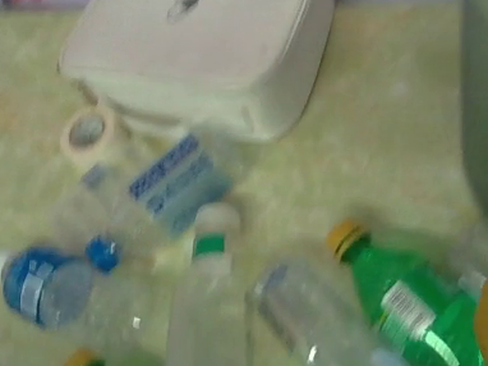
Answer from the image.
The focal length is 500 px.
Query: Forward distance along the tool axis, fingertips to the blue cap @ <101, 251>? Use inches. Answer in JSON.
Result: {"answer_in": 10.9}
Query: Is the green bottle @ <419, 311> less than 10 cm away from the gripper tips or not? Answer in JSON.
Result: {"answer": false}
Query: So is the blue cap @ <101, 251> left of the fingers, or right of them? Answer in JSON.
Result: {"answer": "left"}
